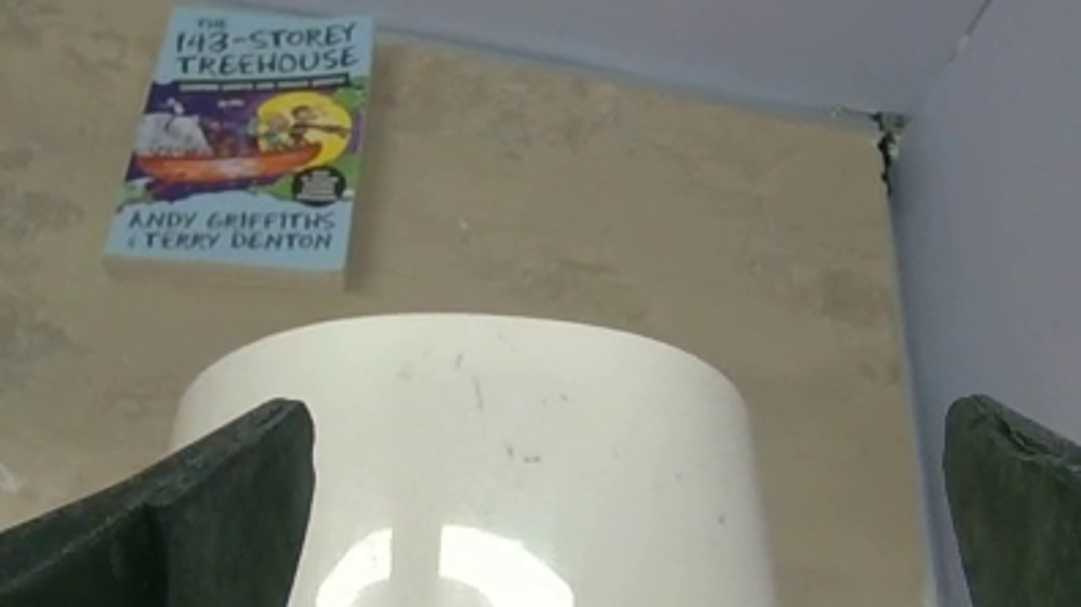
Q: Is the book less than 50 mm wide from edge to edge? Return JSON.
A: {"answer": false}
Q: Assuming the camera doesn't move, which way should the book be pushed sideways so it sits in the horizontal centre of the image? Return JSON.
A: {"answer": "right"}
